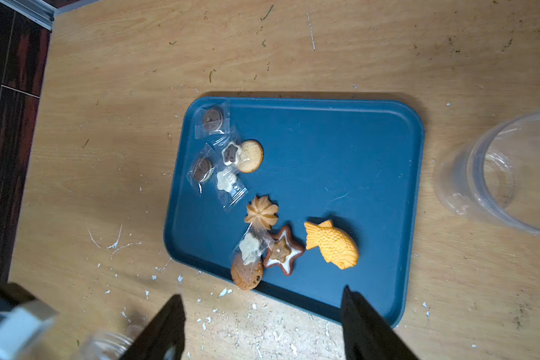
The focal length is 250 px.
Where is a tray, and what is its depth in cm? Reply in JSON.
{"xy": [342, 160], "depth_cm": 28.1}
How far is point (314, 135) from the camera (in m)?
0.297
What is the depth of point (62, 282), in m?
0.458
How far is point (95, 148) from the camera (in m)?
0.468
